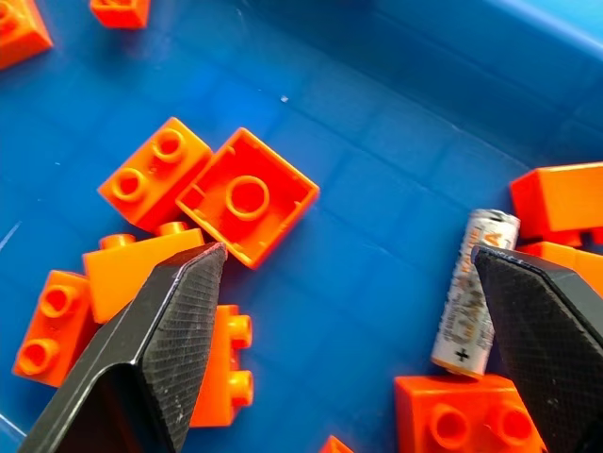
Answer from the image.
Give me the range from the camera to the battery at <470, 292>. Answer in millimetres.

113 millimetres.

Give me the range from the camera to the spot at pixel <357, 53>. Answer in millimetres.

143 millimetres.

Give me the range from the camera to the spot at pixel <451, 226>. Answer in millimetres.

130 millimetres.

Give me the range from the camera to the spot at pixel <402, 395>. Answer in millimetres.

110 millimetres.

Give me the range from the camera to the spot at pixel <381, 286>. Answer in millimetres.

126 millimetres.

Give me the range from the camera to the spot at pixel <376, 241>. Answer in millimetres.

129 millimetres.

